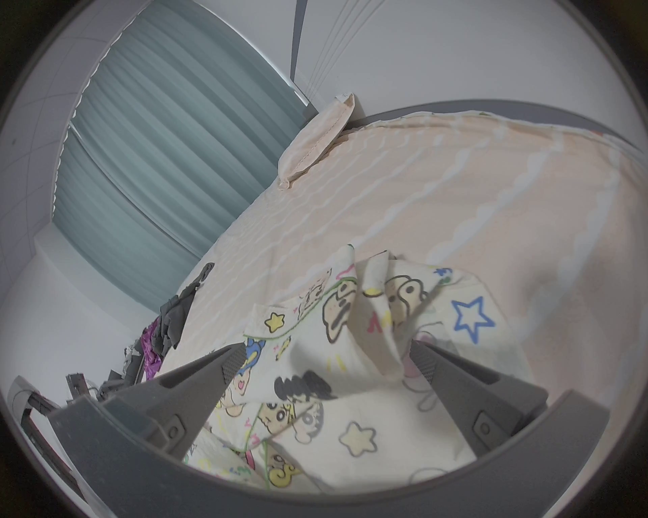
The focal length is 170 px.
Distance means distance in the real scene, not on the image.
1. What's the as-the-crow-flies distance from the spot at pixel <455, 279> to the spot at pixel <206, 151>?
about 68.3 inches
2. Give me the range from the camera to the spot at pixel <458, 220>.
about 4.9 inches
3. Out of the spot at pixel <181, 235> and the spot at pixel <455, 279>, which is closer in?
the spot at pixel <455, 279>
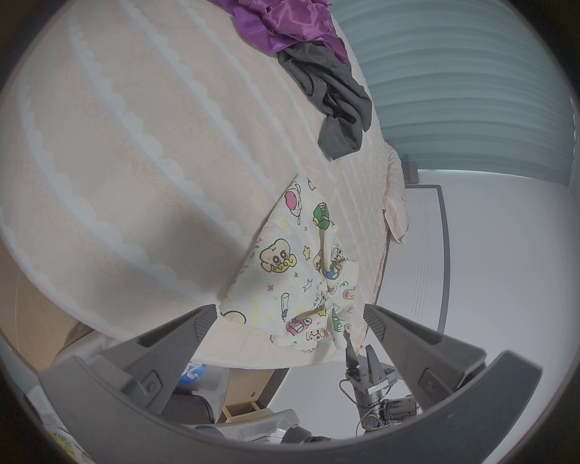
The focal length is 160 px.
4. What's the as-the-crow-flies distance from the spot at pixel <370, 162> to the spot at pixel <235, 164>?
about 25.5 inches
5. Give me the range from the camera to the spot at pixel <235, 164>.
about 6.4 inches
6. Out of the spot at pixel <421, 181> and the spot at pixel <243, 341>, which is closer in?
the spot at pixel <243, 341>
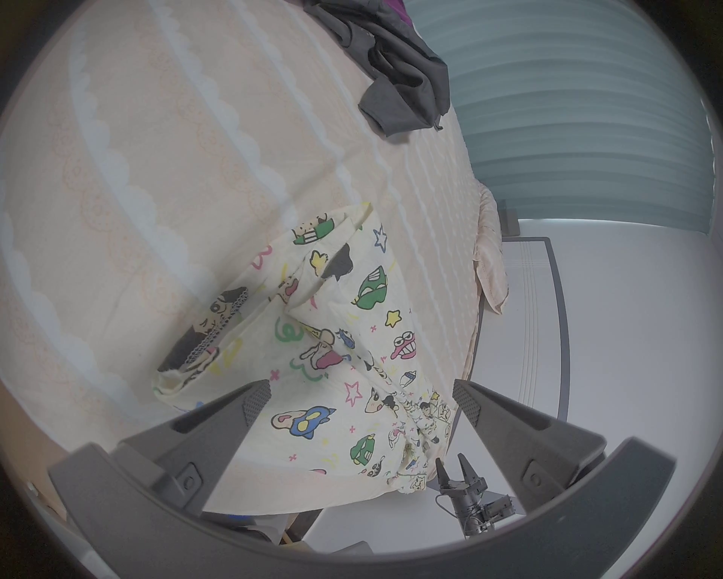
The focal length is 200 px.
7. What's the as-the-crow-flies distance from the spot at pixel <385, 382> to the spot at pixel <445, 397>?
about 18.1 inches
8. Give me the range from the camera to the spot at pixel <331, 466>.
about 6.3 inches
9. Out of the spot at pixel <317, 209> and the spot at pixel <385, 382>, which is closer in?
the spot at pixel <317, 209>
